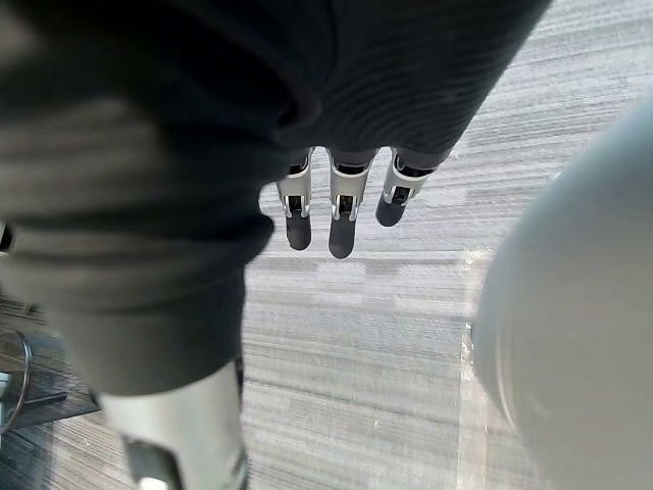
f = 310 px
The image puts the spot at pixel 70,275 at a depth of 0.046 m.
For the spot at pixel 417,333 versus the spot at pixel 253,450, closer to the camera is the spot at pixel 417,333.
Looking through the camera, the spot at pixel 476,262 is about 0.511 m away.
